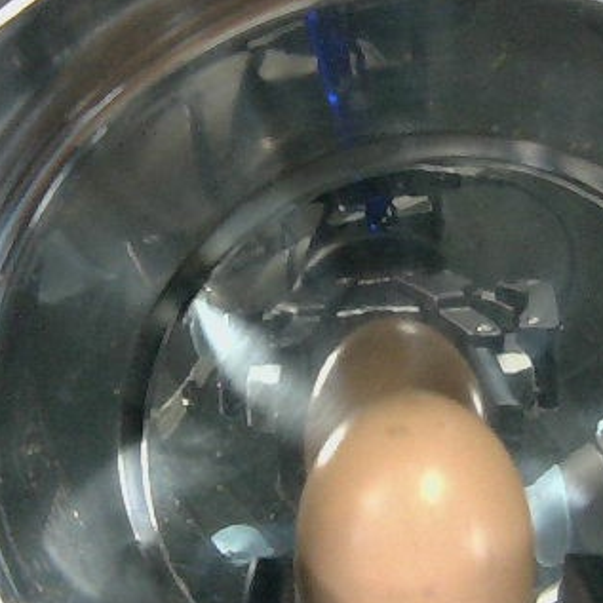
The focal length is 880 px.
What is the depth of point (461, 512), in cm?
13.1
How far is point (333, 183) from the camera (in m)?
0.181
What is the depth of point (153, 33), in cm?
15.5
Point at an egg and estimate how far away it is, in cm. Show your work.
Pixel: (415, 544)
Edge pixels: (299, 565), (532, 540)
Apparent span = √((532 − 299)² + (565 − 540)²) = 234 px
True span ≈ 3.6 cm
Distance from the camera = focal length × true span ÷ apparent span = 880 × 3.6 ÷ 234 = 13.5 cm
